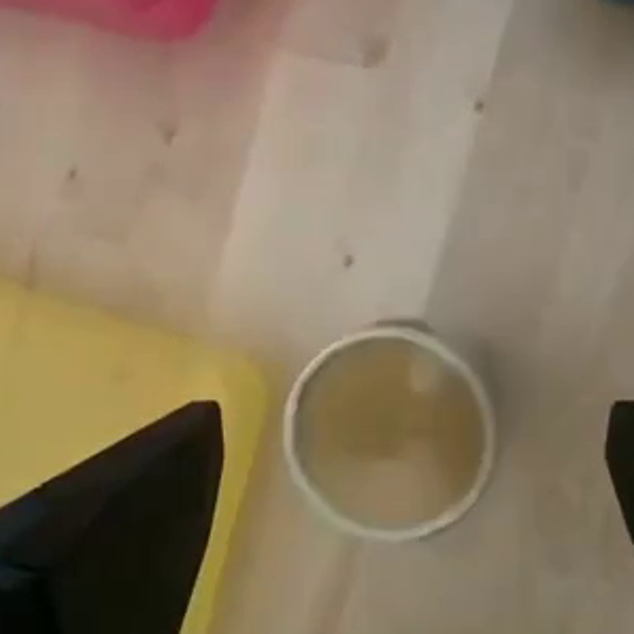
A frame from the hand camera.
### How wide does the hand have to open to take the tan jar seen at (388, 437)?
Approx. 56 mm.

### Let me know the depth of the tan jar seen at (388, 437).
Approx. 187 mm.

